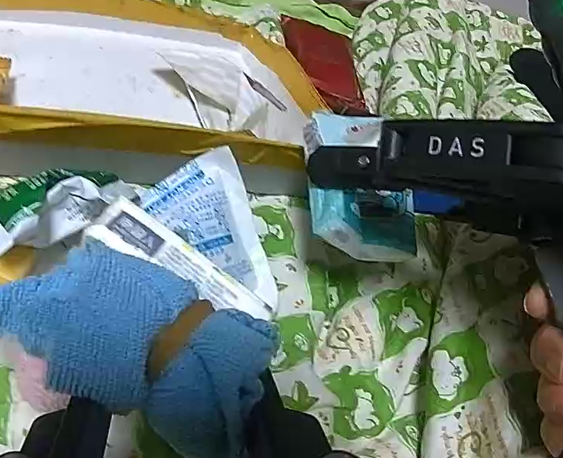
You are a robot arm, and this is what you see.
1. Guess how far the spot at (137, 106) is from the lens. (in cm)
30.2
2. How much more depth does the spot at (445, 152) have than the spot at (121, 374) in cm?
6.1
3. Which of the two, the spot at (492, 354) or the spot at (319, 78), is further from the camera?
spot at (319, 78)
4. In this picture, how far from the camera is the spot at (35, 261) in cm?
16.9
